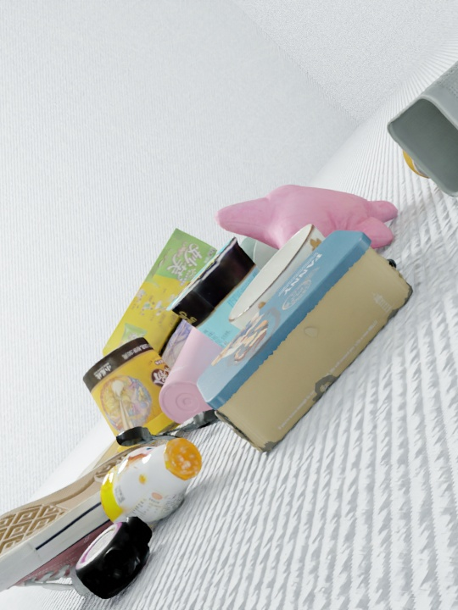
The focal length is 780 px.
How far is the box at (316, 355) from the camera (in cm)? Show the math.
Endpoints: (380, 254), (227, 422)
True size ≈ 17.2 cm
Size in pixels = √((380 − 227)² + (422 − 254)²) = 227 px
Distance = focal length × true size / size in pixels = 780 × 17.2 / 227 = 59.1 cm
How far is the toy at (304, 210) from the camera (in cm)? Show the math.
Endpoints: (216, 214), (397, 216)
True size ≈ 19.2 cm
Size in pixels = √((397 − 216)² + (216 − 214)²) = 181 px
Distance = focal length × true size / size in pixels = 780 × 19.2 / 181 = 82.7 cm
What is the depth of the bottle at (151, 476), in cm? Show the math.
Endpoints: (111, 520), (192, 442)
True size ≈ 9.6 cm
Size in pixels = √((192 − 111)² + (520 − 442)²) = 112 px
Distance = focal length × true size / size in pixels = 780 × 9.6 / 112 = 66.9 cm
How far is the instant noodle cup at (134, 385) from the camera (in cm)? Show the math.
Endpoints: (113, 351), (158, 434)
True size ≈ 11.7 cm
Size in pixels = √((158 − 113)² + (434 − 351)²) = 94 px
Distance = focal length × true size / size in pixels = 780 × 11.7 / 94 = 97.1 cm
